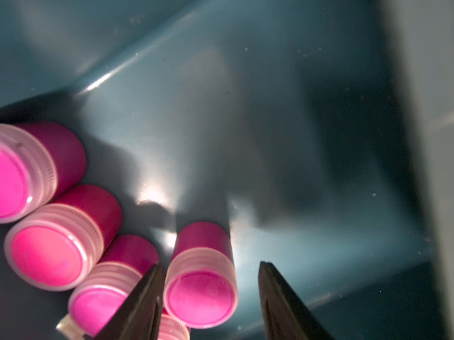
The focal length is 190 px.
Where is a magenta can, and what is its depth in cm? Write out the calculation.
Position in the image: (13, 164)
Endpoints: (15, 125), (20, 218)
Apparent size = √((20 − 15)² + (218 − 125)²) = 93 px
True size ≈ 4.3 cm
Depth = focal length × true size / apparent size = 190 × 4.3 / 93 = 8.8 cm
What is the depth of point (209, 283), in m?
0.095
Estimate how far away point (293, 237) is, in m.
0.129
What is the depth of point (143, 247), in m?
0.124
